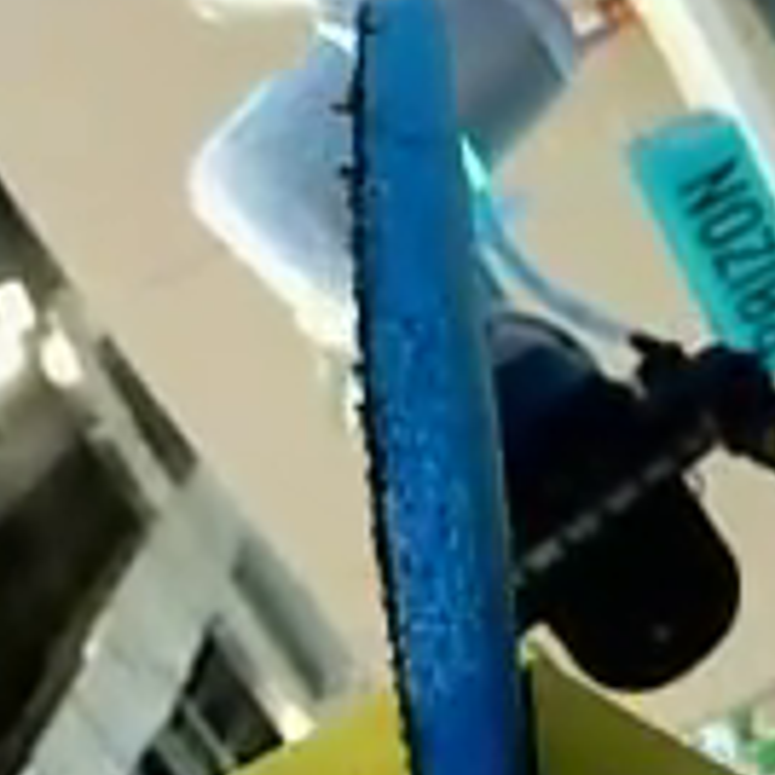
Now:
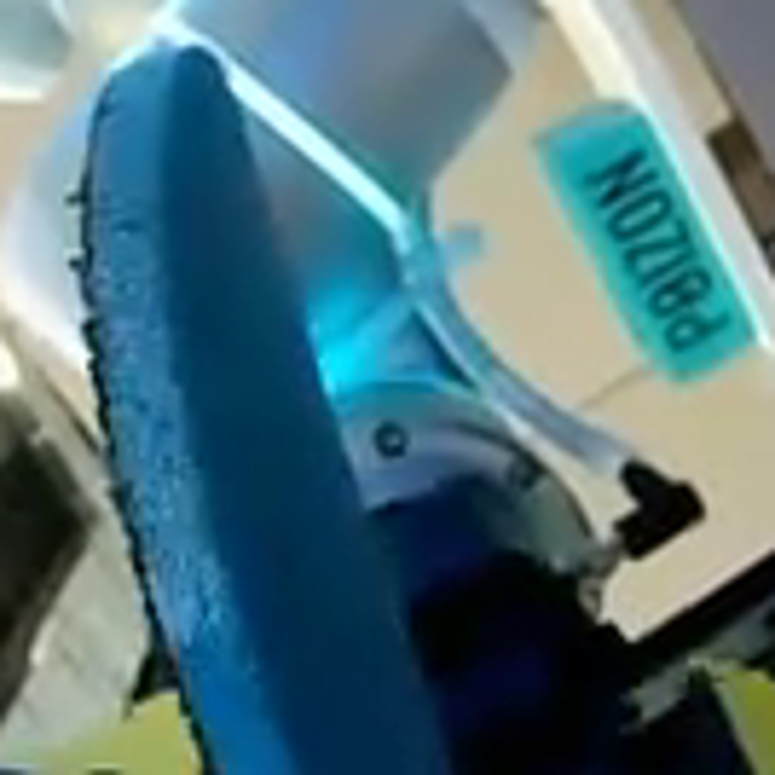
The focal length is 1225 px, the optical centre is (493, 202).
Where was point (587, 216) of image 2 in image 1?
[678, 224]
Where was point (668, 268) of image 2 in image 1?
[756, 276]
